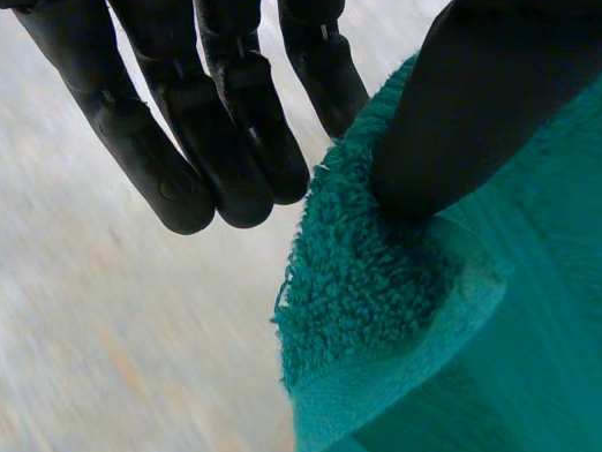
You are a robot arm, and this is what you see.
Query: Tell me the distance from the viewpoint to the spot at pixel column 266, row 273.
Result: Roughly 55.1 centimeters.
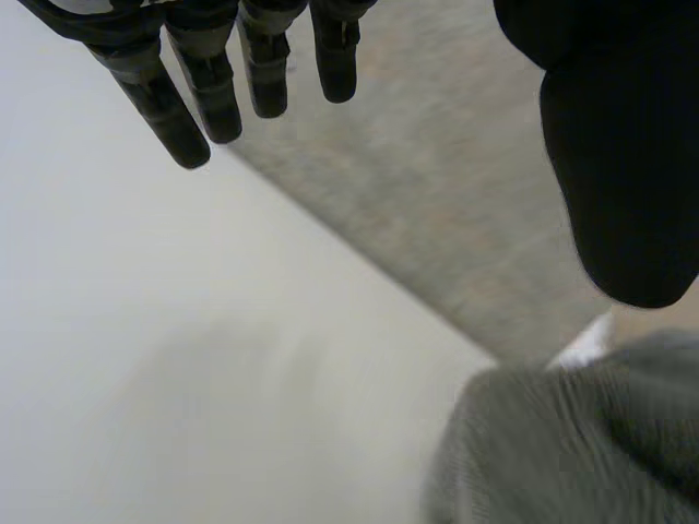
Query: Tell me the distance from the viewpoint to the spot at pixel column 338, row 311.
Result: Roughly 47.4 centimeters.
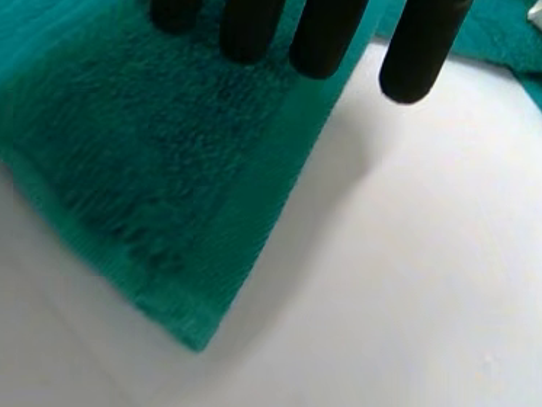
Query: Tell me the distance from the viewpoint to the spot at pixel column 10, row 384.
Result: Roughly 9.3 centimeters.
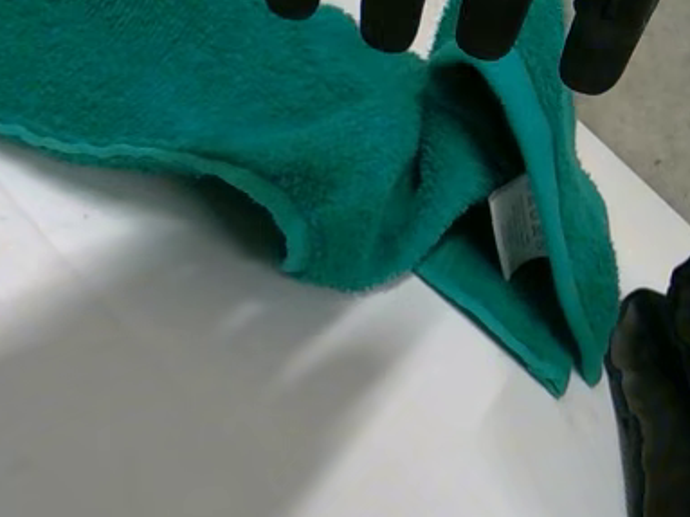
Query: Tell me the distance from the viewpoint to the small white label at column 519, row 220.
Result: Roughly 31.8 centimeters.
